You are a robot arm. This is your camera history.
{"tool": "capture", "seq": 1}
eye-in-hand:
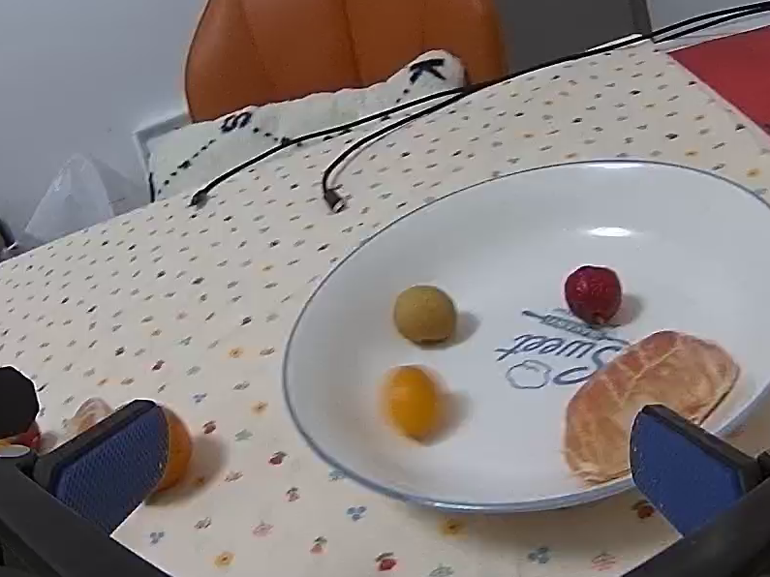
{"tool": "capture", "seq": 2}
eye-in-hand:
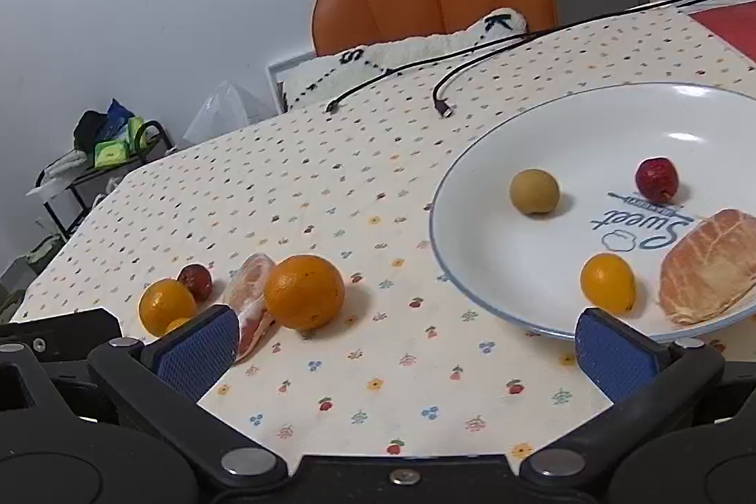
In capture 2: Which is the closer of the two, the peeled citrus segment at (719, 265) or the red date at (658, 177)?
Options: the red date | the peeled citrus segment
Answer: the peeled citrus segment
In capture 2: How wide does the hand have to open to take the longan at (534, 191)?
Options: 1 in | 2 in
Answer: 1 in
